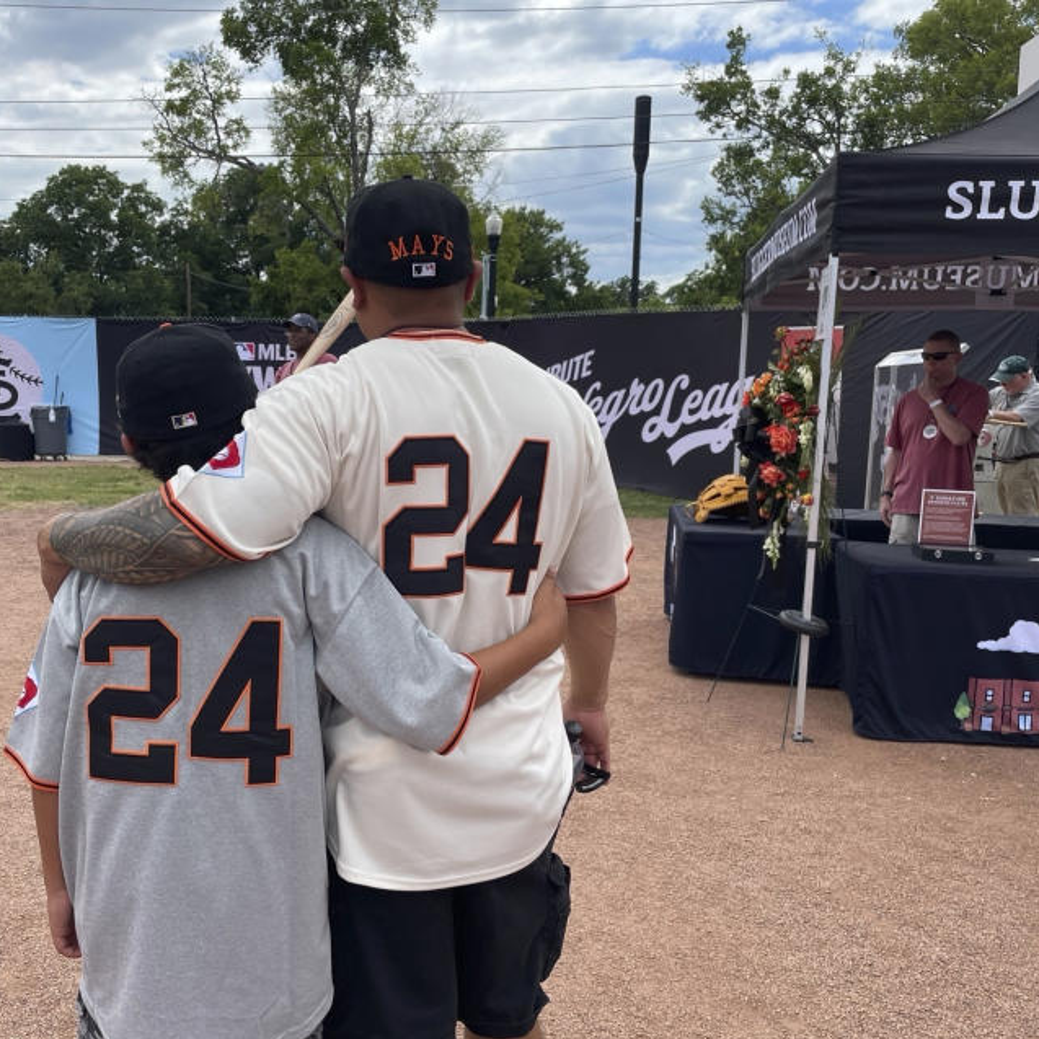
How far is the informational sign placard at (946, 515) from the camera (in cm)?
539.8
